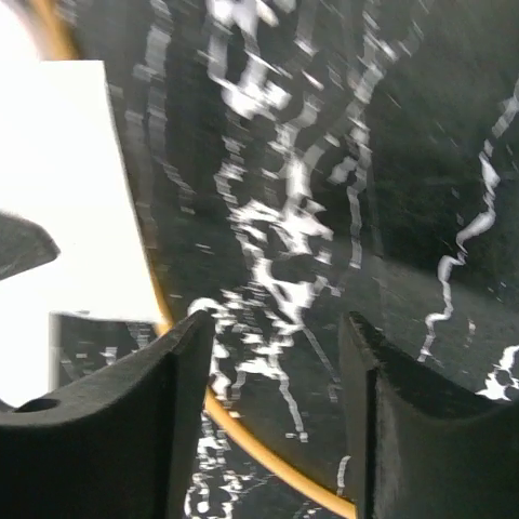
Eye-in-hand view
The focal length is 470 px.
> If a robot misplaced the tan rubber tubing near (x=270, y=456) onto the packet near (x=50, y=195)'s location, which direction in the image fixes it, right or left?
right
> Going from the bottom of the image toward the top, which do you get to later: the tan rubber tubing near (x=270, y=456) or the packet near (x=50, y=195)?
the packet
> In a swap of the packet near (x=50, y=195) and the tan rubber tubing near (x=270, y=456), is the tan rubber tubing near (x=270, y=456)'s trip across the image toward the left or right?
left
